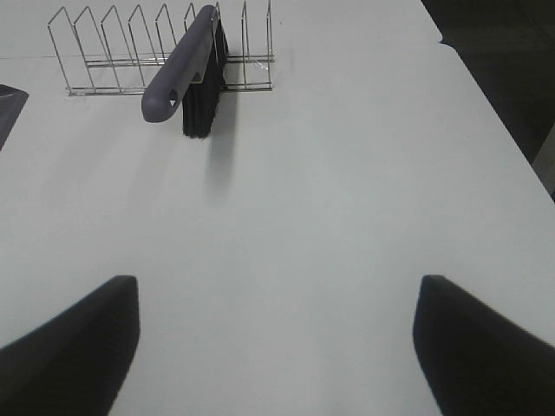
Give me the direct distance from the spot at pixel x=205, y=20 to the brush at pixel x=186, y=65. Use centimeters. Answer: 15.6cm
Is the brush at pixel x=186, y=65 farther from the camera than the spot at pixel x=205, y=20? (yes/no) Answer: no
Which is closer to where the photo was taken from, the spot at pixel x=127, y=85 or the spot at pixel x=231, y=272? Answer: the spot at pixel x=231, y=272
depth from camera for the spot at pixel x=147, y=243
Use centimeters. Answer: 44.9cm
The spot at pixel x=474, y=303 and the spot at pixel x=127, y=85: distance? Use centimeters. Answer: 64.8cm
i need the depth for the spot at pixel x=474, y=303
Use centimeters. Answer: 10.0cm
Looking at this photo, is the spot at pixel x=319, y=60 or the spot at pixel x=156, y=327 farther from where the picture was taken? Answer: the spot at pixel x=319, y=60
